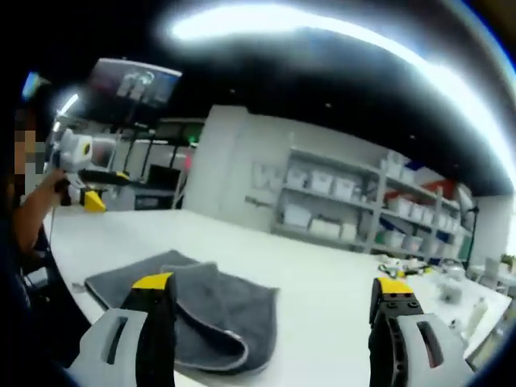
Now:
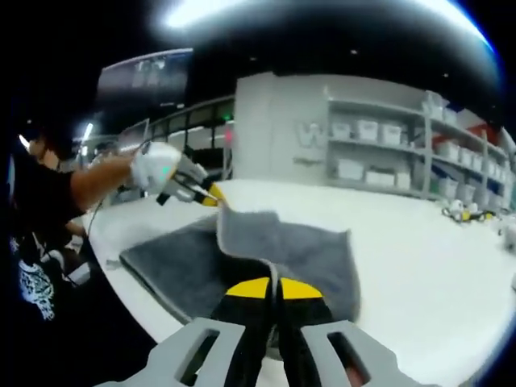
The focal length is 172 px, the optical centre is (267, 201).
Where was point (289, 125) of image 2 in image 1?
[247, 163]
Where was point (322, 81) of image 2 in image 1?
[290, 127]
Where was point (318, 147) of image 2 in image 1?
[271, 191]
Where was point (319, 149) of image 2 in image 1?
[271, 193]
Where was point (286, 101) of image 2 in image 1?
[251, 139]
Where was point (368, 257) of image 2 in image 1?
[293, 312]
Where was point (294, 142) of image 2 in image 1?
[249, 181]
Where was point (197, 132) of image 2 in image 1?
[160, 146]
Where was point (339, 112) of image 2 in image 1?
[298, 159]
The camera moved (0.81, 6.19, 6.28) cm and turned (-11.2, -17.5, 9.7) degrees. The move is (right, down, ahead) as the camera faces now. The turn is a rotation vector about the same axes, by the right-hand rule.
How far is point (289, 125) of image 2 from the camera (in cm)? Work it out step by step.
Match in image 1: (247, 163)
Lens distortion: too large to triangulate
Depth ≈ 268.0 cm
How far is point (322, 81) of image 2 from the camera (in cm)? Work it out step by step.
Match in image 1: (290, 127)
Lens distortion: too large to triangulate
Depth ≈ 231.2 cm
